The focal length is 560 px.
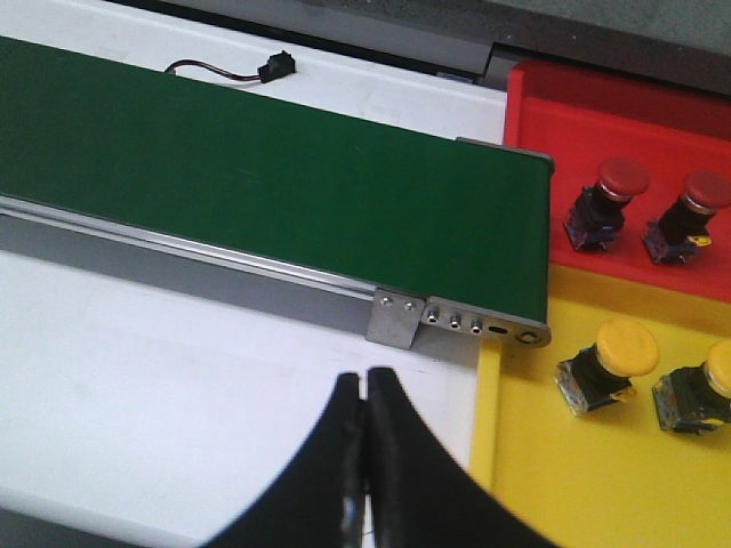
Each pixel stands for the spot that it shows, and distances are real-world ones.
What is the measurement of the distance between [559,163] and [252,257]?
322 mm

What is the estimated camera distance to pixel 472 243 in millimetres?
382

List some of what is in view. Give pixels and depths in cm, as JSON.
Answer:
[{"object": "yellow tray", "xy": [571, 481], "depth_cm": 36.1}, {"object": "green conveyor belt", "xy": [252, 171], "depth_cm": 39.9}, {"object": "red tray", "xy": [617, 114], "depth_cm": 57.7}]

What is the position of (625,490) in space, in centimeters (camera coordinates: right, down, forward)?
(16.8, 14.6, 36.1)

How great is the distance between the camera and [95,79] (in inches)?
17.14

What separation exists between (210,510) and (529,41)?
47.8 cm

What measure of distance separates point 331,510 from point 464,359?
35.2 cm

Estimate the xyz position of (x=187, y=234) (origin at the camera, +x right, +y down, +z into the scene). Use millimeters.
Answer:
(-112, -17, 363)

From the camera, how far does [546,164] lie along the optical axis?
0.43m

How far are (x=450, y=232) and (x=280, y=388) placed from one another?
6.20 inches

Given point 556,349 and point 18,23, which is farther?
point 18,23

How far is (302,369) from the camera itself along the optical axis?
1.286 ft

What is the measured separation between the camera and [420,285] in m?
0.36

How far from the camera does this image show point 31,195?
0.37m

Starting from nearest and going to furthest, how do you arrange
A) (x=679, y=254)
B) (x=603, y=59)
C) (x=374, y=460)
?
(x=374, y=460) < (x=679, y=254) < (x=603, y=59)

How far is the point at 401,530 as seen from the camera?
6.3 centimetres

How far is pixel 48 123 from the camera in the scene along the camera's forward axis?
40.5cm

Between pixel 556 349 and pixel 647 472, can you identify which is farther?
pixel 556 349
